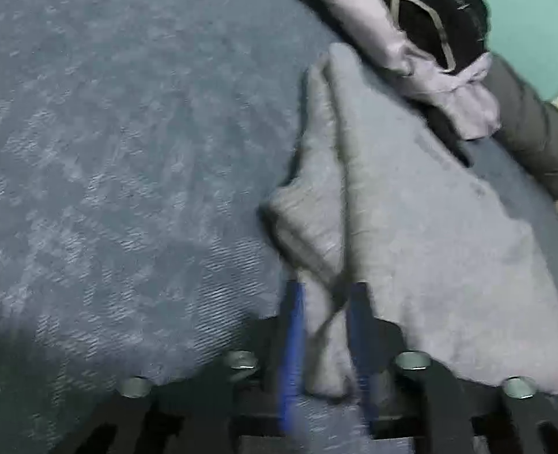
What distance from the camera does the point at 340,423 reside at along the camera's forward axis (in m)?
0.148

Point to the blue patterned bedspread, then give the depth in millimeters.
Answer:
(34, 103), 113 millimeters

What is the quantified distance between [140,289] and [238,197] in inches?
2.77

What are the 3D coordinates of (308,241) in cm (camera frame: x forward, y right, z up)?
(16.5, 1.4, -0.7)

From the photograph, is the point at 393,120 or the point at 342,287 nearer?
the point at 342,287

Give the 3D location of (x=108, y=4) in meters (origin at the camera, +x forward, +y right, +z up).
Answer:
(0.167, -0.110, 0.131)

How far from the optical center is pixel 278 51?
0.276m

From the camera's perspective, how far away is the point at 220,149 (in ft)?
0.580

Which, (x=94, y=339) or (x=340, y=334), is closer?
(x=94, y=339)

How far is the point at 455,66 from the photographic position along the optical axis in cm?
48.5

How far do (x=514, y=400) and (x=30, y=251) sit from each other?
13.9cm

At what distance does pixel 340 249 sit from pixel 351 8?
0.346 meters

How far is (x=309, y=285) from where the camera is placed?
0.165 meters

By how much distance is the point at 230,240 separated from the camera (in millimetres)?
156

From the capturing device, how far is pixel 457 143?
492mm

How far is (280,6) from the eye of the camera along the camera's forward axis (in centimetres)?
34.0

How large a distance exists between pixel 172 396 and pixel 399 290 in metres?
0.132

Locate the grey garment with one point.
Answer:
(415, 229)

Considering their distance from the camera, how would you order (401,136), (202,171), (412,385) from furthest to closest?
(401,136) > (202,171) > (412,385)
